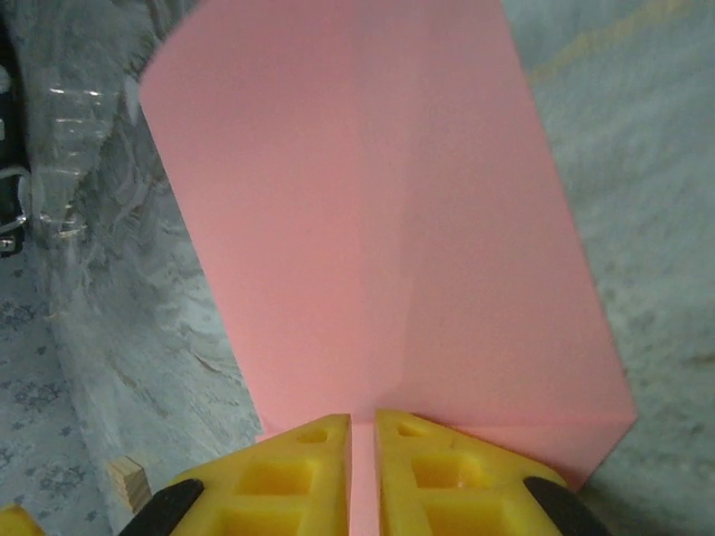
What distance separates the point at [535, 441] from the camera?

It's 7.3 cm away.

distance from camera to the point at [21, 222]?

Roughly 46.6 cm from the viewpoint.

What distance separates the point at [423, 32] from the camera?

Maybe 7.2 cm.

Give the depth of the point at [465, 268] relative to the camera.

It's 7.5 cm away.

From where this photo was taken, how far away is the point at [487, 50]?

I'd say 6.5 cm.

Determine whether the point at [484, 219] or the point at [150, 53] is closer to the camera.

The closer one is the point at [484, 219].

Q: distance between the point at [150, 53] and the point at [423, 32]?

approx 12.5 cm

